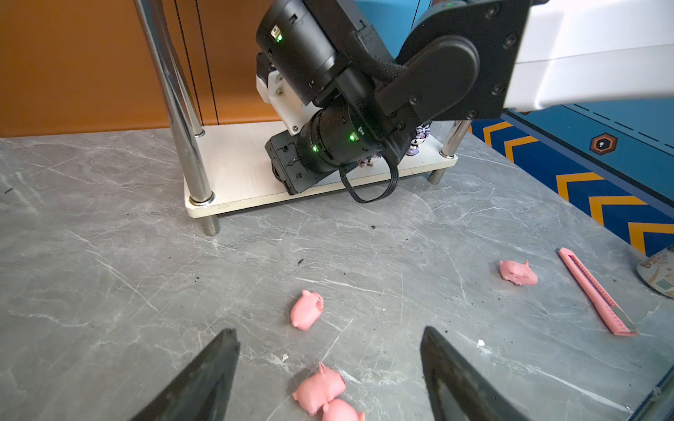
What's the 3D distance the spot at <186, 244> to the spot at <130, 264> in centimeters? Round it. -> 7
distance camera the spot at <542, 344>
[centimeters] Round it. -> 31
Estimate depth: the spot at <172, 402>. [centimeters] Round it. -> 6
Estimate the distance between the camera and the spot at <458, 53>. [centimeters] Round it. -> 13
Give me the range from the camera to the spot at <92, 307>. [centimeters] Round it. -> 27
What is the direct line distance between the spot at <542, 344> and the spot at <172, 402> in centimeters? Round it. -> 43
